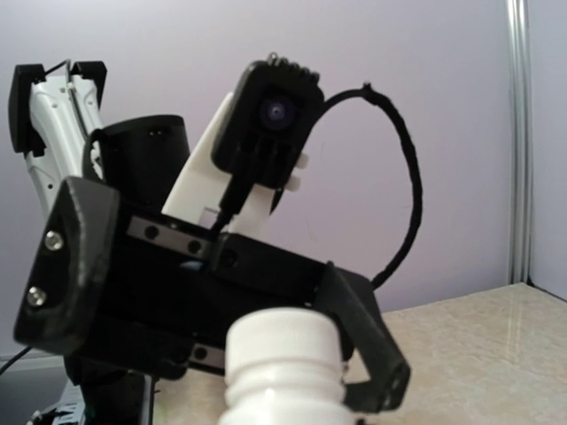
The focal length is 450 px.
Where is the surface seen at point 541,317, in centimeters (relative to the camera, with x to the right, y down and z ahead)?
(43.9, 17.5, 68.2)

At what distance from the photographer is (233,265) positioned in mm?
190

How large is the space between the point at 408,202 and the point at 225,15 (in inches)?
17.81

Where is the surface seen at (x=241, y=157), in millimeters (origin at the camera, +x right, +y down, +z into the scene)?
(-16, -23, 186)

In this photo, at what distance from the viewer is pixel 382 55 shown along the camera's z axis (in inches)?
29.27

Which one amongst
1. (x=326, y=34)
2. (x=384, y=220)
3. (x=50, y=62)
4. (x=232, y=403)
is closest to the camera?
(x=232, y=403)

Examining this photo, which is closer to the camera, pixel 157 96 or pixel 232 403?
pixel 232 403

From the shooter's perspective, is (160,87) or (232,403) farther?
(160,87)

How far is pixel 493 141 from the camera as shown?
0.827m

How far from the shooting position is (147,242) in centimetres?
19.2

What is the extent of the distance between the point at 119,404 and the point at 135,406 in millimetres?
31

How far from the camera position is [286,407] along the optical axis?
0.078 meters

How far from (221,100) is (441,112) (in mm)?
399

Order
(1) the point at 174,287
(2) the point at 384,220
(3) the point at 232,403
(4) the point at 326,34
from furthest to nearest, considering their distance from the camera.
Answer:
(2) the point at 384,220 → (4) the point at 326,34 → (1) the point at 174,287 → (3) the point at 232,403

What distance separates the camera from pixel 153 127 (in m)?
0.252

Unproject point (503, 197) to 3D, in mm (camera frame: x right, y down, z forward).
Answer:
(454, -30, 856)

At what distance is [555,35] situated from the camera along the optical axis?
2.318 ft

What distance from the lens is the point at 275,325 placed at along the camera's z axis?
0.091m

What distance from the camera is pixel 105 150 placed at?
25.3cm

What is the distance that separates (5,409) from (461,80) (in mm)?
917

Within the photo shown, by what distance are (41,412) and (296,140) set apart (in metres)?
0.552

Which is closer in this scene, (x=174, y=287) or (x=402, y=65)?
(x=174, y=287)

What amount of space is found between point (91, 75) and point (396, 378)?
0.409 metres
